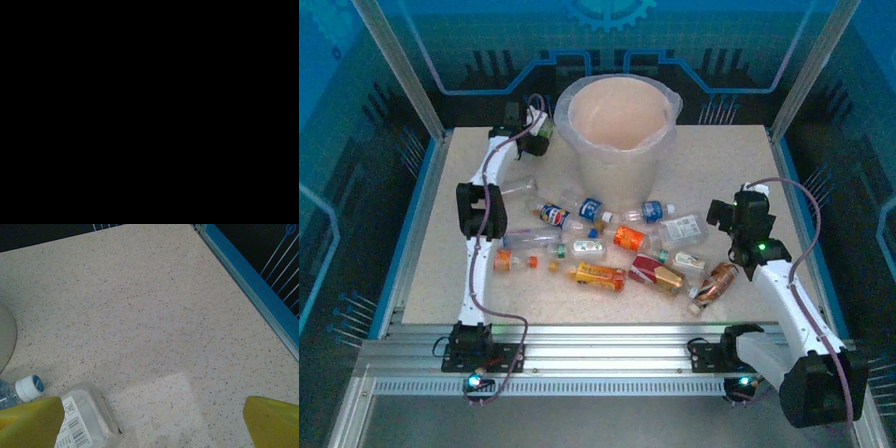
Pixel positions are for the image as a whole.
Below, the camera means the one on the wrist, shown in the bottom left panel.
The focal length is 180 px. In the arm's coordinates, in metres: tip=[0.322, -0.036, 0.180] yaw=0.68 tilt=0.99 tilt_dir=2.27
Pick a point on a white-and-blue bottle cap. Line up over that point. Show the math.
White-and-blue bottle cap: pixel (29, 387)
Spot straight below the gripper: (156, 430)
Offset right in the picture ≈ -0.158 m
Offset up in the picture ≈ 0.045 m
Picture right, in the arm's axes = (cos(yaw), sin(yaw)) = (cos(0.68), sin(0.68)) = (0.778, 0.629)
Picture up, in the arm's axes = (-sin(yaw), cos(yaw)) = (-0.629, 0.778)
Move = offset right * picture right + offset up * picture up = -0.158 * (0.778, 0.629) + 0.045 * (-0.629, 0.778) = (-0.151, -0.064) m
Goal = tip + move = (0.322, -0.036) + (-0.151, -0.064) = (0.171, -0.100) m
Distance to move = sqrt((-0.151)^2 + (-0.064)^2) = 0.164 m
Already lined up (within 0.02 m)? 0.164 >= 0.02, so no
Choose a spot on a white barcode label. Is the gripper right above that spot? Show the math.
White barcode label: pixel (82, 420)
Spot straight below the gripper: (156, 430)
Offset right in the picture ≈ -0.081 m
Offset up in the picture ≈ 0.006 m
Picture right, in the arm's axes = (cos(yaw), sin(yaw)) = (cos(0.68), sin(0.68)) = (0.778, 0.629)
Picture up, in the arm's axes = (-sin(yaw), cos(yaw)) = (-0.629, 0.778)
Move = offset right * picture right + offset up * picture up = -0.081 * (0.778, 0.629) + 0.006 * (-0.629, 0.778) = (-0.067, -0.046) m
Goal = tip + move = (0.322, -0.036) + (-0.067, -0.046) = (0.255, -0.082) m
Distance to move = sqrt((-0.067)^2 + (-0.046)^2) = 0.081 m
Lined up (within 0.02 m)? 0.081 >= 0.02, so no
